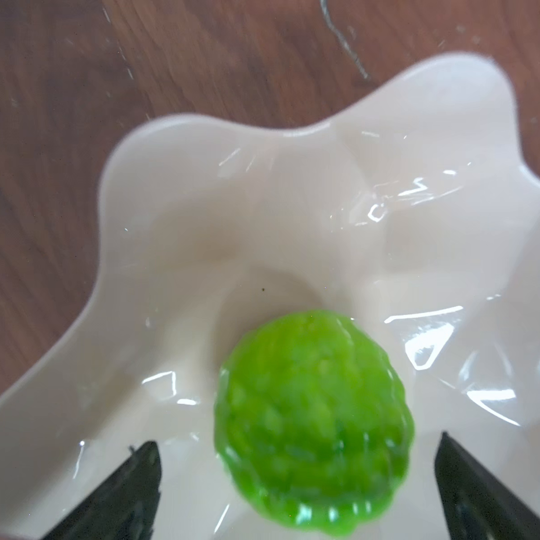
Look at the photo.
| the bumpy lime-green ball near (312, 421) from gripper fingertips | 0.01 m |
